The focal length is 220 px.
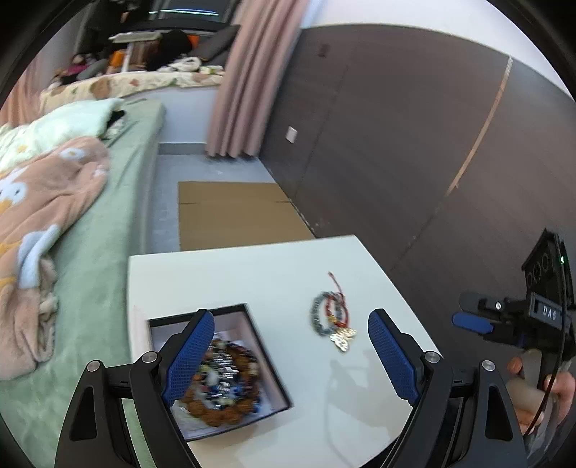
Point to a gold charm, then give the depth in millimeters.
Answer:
[333,317], 312 millimeters

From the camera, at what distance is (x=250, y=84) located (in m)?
1.152

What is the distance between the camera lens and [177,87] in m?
1.066

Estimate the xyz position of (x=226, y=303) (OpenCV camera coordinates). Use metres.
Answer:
(-0.083, 0.070, 0.277)

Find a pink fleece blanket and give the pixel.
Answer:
(43, 202)

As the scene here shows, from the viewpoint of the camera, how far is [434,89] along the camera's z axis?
49.3 cm

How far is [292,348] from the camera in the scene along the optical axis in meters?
0.261

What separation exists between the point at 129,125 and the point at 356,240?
3.042 feet

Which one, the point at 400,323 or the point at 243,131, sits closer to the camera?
the point at 400,323

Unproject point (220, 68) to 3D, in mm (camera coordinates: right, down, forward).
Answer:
(-486, -1282, 1118)

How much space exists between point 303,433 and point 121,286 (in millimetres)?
297

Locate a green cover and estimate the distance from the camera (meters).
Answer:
[119,187], 0.374 meters

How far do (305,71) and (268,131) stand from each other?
59.4cm

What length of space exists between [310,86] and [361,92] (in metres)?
0.436

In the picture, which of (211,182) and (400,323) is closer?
(400,323)

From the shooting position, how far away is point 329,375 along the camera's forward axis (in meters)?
0.245

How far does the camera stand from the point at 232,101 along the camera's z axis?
1.208 meters

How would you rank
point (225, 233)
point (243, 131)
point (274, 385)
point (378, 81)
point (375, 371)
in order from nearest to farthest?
point (274, 385) → point (375, 371) → point (378, 81) → point (225, 233) → point (243, 131)

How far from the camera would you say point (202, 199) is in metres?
1.152

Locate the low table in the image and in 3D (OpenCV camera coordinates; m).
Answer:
(252, 274), at (-0.055, 0.035, 0.327)

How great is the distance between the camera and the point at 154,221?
0.922 meters
